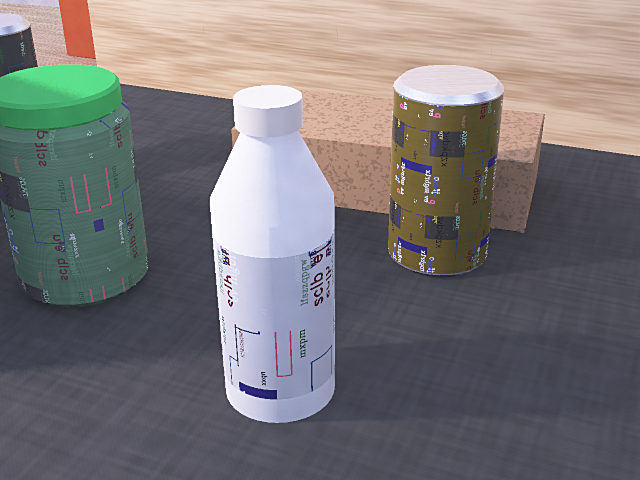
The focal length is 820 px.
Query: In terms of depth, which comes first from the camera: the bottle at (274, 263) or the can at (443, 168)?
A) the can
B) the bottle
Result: B) the bottle
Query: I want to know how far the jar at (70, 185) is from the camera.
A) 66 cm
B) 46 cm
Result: B) 46 cm
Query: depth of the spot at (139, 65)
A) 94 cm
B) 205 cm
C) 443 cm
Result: A) 94 cm
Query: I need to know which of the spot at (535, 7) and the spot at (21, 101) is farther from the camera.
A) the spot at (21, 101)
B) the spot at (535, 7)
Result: B) the spot at (535, 7)
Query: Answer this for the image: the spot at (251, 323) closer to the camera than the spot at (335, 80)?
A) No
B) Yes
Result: B) Yes
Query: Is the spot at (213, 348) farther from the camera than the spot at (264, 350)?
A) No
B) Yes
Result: B) Yes
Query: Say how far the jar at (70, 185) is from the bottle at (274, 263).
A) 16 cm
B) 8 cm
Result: A) 16 cm
